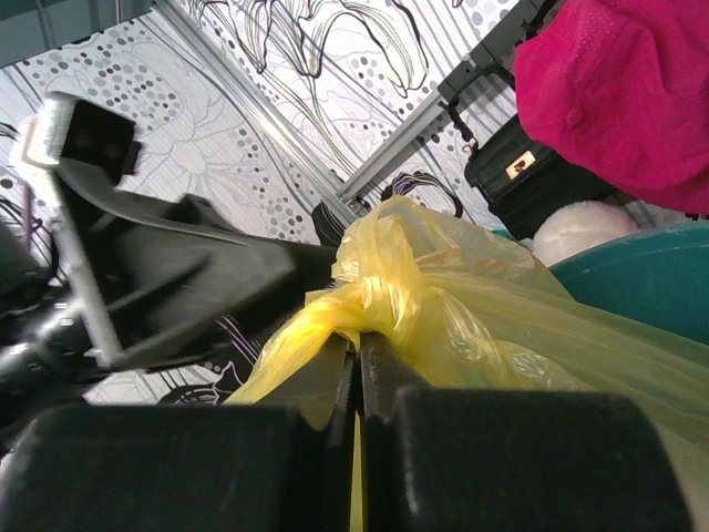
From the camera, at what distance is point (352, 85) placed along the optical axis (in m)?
0.721

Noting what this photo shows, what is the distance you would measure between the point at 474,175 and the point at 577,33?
0.816ft

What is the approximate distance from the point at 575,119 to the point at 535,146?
5.58 inches

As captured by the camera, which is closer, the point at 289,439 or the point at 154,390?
the point at 289,439

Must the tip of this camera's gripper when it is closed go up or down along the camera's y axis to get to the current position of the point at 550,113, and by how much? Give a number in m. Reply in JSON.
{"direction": "up", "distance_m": 0.160}

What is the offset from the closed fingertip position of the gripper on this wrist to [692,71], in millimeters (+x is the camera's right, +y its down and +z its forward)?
(257, -171, 175)

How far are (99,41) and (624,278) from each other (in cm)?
93.1

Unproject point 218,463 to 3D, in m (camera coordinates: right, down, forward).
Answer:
(-0.010, 0.014, 0.032)

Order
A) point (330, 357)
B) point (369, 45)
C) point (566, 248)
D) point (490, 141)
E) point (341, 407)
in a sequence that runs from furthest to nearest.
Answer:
point (369, 45) → point (490, 141) → point (566, 248) → point (330, 357) → point (341, 407)

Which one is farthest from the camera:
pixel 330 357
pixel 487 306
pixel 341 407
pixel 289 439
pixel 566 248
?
pixel 566 248

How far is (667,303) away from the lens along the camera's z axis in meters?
0.221

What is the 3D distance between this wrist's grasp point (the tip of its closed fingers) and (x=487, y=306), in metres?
0.047

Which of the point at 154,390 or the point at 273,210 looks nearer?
the point at 154,390

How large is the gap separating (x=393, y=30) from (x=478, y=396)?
68.0cm

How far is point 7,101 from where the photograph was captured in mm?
690

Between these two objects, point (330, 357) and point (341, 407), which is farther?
point (330, 357)

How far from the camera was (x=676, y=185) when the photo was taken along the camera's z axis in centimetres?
38.9

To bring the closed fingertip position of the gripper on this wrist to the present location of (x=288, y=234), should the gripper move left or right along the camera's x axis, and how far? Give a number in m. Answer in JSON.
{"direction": "left", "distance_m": 0.136}

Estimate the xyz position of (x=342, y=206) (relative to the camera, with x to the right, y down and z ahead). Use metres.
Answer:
(-0.028, -0.139, 0.915)

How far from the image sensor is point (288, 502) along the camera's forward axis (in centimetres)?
3.6

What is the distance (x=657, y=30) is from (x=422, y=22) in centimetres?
32.5

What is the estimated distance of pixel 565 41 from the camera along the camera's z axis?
376mm

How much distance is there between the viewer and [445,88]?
56.8 cm

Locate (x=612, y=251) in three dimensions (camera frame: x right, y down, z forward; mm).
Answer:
(138, -11, 230)

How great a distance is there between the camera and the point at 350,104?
0.751 metres

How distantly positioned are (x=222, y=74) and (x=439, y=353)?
0.906 m

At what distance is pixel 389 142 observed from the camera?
0.722 meters
